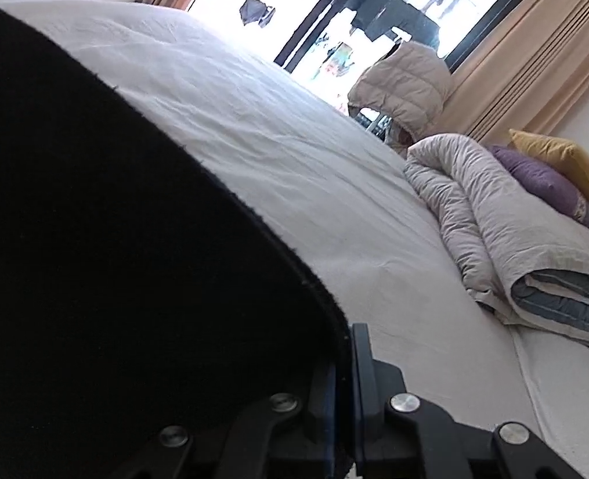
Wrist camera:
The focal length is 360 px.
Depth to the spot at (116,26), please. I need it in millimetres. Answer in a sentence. The depth is 644 millimetres.
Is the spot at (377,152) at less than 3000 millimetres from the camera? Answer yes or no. yes
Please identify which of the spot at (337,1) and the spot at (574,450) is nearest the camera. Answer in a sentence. The spot at (574,450) is nearer the lens.
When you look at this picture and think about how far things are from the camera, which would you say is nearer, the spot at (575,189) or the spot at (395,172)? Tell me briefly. The spot at (575,189), it seems.
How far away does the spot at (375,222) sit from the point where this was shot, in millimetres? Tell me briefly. Estimated at 778 millimetres.
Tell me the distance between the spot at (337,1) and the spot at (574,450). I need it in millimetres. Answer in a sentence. It comes to 2778 millimetres.
